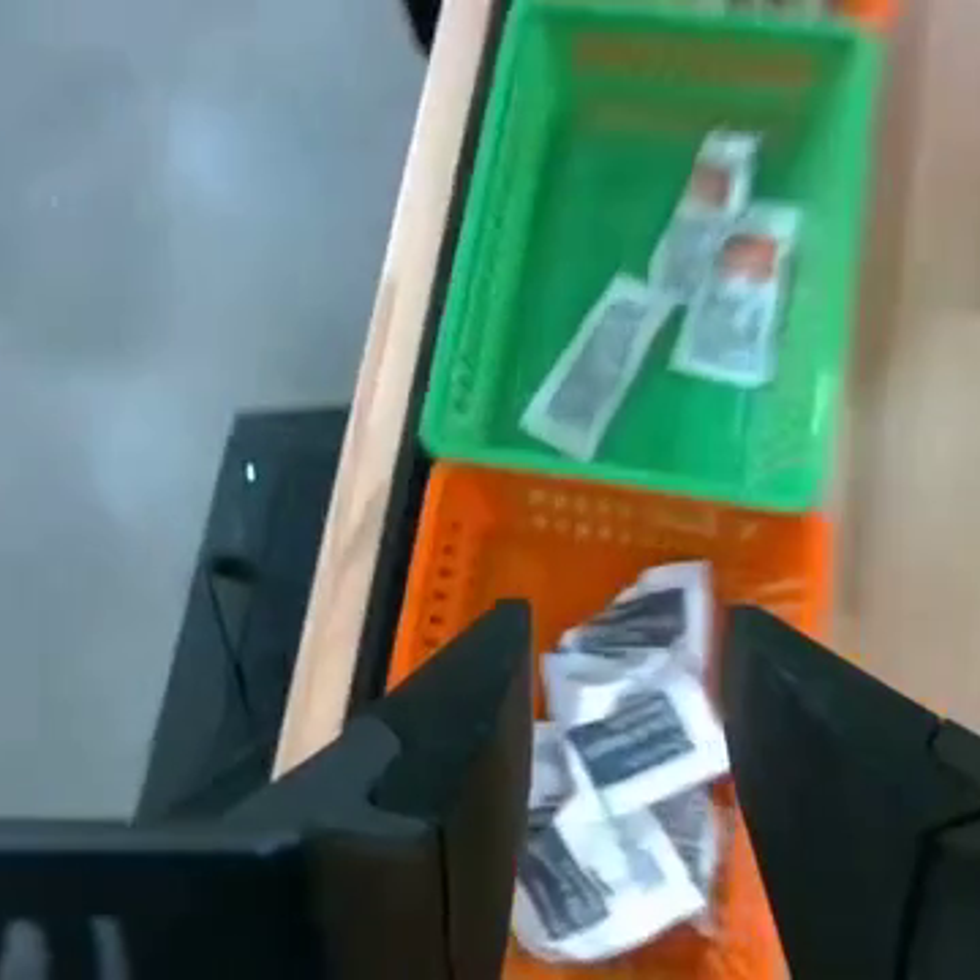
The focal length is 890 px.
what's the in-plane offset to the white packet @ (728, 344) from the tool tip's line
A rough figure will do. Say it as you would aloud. four centimetres right, then zero centimetres up
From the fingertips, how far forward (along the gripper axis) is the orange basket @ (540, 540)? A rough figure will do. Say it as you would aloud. eighteen centimetres
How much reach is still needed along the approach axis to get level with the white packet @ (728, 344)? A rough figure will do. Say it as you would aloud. twenty-one centimetres
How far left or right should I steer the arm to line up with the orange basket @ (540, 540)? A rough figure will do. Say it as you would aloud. two centimetres left
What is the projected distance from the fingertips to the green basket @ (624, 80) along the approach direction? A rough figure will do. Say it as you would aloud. twenty-three centimetres
